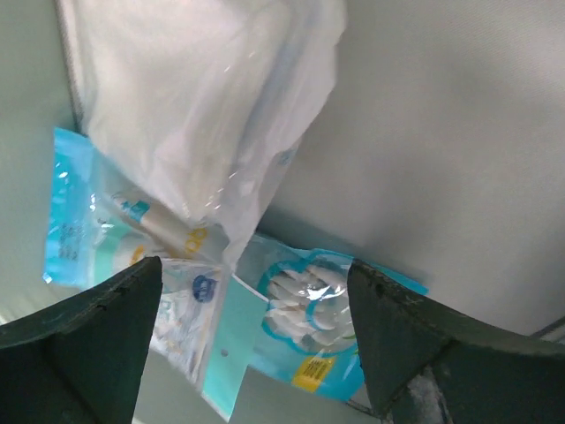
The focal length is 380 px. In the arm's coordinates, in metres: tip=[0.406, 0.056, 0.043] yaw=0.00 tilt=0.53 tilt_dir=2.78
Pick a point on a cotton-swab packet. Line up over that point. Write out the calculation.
Cotton-swab packet: pixel (310, 305)
Spot straight below the gripper: (267, 244)
Error right in the image ≈ 0.024 m
Error up in the image ≈ -0.015 m
Image right, in the arm's axes = (cos(yaw), sin(yaw)) = (cos(0.00), sin(0.00)) = (1.000, 0.000)
Image up, in the arm's axes = (-sin(yaw), cos(yaw)) = (0.000, 1.000)
Move = error right × image right + error up × image up = 0.024 × (1.000, 0.000) + (-0.015) × (0.000, 1.000) = (0.024, -0.015) m
Goal = tip + move = (0.406, 0.056) + (0.024, -0.015) = (0.430, 0.041) m
Length of the move = √(0.024² + (-0.015)²) = 0.028 m
Lined up before the move (within 0.02 m)? 0.028 ≥ 0.02, so no
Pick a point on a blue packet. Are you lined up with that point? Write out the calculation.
Blue packet: pixel (78, 231)
Spot straight below the gripper: (267, 244)
Error right in the image ≈ -0.096 m
Error up in the image ≈ -0.019 m (measured in the arm's xy plane; from this camera angle, the point appears above the landing spot)
Image right, in the arm's axes = (cos(yaw), sin(yaw)) = (cos(0.00), sin(0.00)) = (1.000, 0.000)
Image up, in the arm's axes = (-sin(yaw), cos(yaw)) = (0.000, 1.000)
Move = error right × image right + error up × image up = -0.096 × (1.000, 0.000) + (-0.019) × (0.000, 1.000) = (-0.096, -0.019) m
Goal = tip + move = (0.406, 0.056) + (-0.096, -0.019) = (0.310, 0.037) m
Length of the move = √((-0.096)² + (-0.019)²) = 0.098 m
Lined up (within 0.02 m)? 0.098 ≥ 0.02, so no
